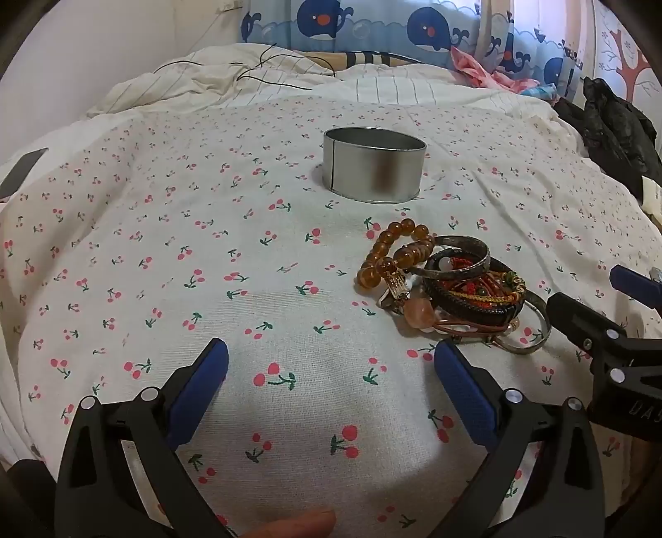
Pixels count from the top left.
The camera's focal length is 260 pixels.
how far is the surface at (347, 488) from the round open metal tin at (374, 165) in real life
~21.0 centimeters
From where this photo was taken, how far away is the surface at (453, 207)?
~21.3 centimeters
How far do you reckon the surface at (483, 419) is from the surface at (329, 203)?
~19.3 centimeters
